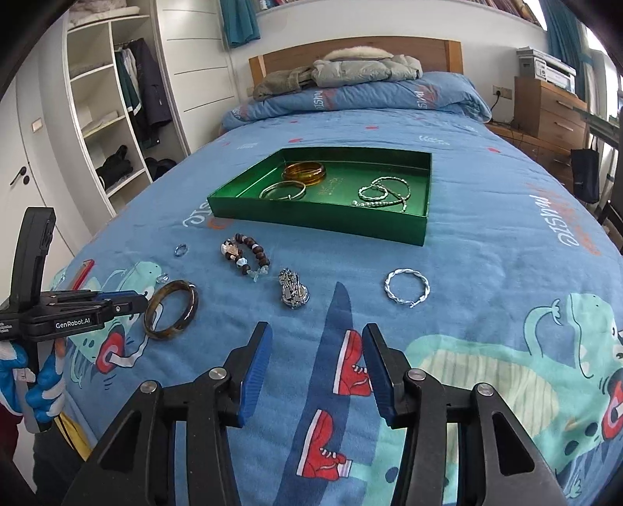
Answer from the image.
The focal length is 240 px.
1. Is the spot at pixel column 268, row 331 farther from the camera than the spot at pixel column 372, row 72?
No.
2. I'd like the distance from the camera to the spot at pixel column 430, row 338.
Maybe 156 mm.
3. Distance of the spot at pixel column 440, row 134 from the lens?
It's about 572 mm away.
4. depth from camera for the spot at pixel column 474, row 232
I'd say 230 mm.
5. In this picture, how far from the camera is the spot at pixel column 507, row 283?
Around 172 mm.
